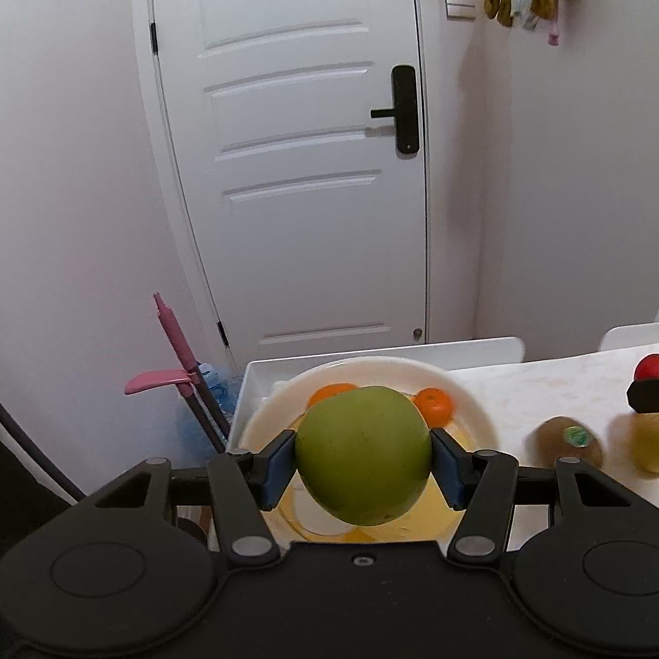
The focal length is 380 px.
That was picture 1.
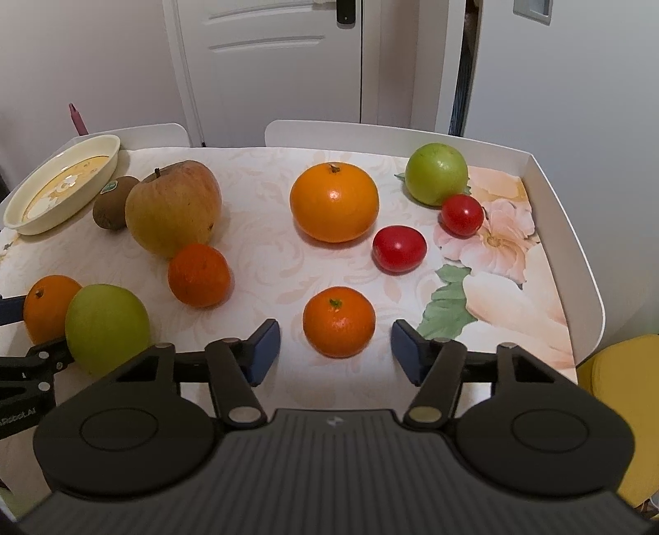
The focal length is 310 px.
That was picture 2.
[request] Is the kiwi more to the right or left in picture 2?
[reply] left
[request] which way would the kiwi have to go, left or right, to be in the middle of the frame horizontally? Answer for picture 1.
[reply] left
